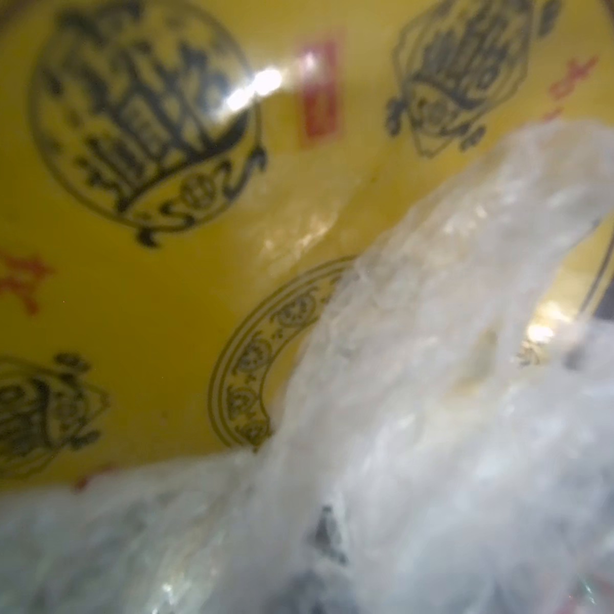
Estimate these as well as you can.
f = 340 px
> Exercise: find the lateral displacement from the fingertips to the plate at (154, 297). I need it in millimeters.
Maybe 34 millimeters left.
